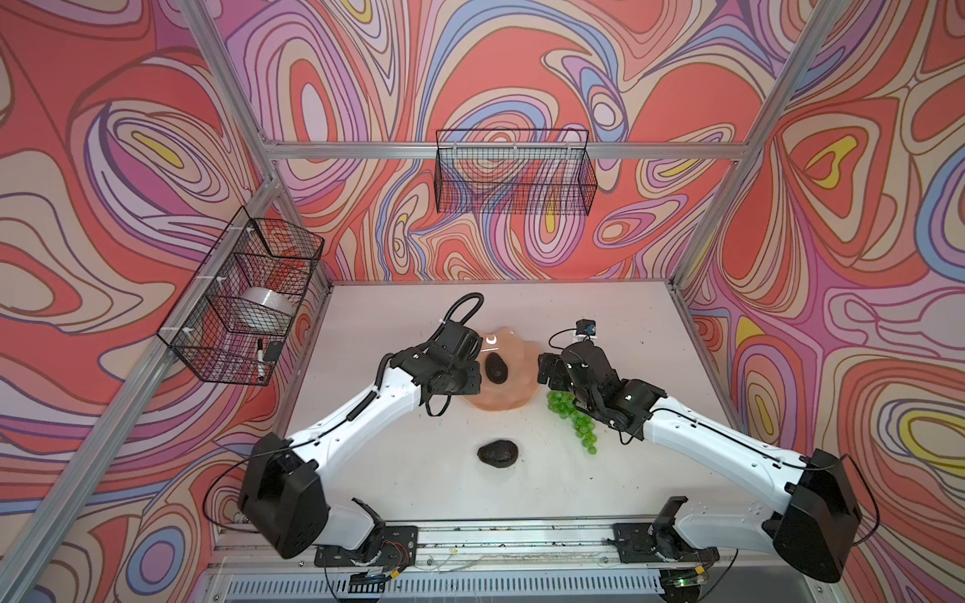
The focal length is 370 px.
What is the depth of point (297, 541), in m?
0.430
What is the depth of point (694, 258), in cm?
119.5
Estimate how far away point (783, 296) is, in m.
0.828
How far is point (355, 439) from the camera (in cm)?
47.2
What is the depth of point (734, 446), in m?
0.476
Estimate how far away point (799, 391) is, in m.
0.788
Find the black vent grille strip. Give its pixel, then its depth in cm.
(612, 583), 71.6 cm
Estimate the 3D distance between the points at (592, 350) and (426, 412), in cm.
30.9
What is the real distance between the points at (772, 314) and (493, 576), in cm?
84.6
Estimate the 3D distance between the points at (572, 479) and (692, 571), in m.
0.272
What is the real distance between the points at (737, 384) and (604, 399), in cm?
61.5
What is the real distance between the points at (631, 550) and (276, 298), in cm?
88.0
